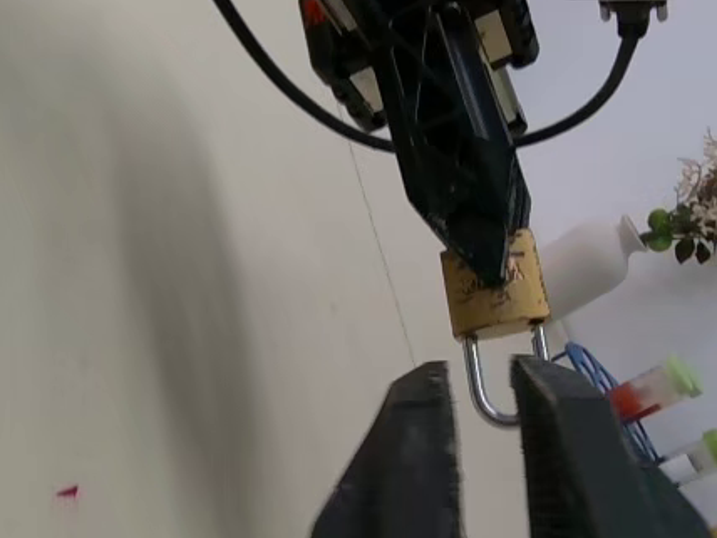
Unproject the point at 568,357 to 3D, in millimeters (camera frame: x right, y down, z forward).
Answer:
(197, 83, 598)

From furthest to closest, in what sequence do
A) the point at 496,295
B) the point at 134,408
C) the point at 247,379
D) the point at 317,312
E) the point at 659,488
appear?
the point at 317,312, the point at 247,379, the point at 134,408, the point at 496,295, the point at 659,488

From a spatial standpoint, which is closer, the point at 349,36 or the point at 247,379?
the point at 349,36

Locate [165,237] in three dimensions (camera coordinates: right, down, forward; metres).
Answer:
(-0.082, -0.013, 0.290)

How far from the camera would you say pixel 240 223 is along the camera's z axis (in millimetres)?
341

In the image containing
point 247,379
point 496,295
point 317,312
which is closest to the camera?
point 496,295

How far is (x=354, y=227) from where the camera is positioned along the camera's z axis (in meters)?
0.451

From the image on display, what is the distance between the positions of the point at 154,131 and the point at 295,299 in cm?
10.5

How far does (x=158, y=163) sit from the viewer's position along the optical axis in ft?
1.036

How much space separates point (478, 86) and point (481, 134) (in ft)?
0.047

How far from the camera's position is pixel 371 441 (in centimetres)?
7.6

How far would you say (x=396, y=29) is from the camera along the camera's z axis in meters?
0.175

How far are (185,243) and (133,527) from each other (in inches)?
5.28

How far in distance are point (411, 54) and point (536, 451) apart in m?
0.122

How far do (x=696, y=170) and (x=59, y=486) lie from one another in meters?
0.683

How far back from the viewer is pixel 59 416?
0.202 meters

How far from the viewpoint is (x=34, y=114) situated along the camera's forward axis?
0.884 feet

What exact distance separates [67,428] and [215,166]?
0.595ft

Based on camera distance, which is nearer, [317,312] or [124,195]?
[124,195]

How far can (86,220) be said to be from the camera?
259mm

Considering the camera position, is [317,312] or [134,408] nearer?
[134,408]

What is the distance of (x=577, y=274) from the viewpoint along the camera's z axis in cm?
66.7

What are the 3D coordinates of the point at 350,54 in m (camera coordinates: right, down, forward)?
(-0.002, -0.058, 0.184)
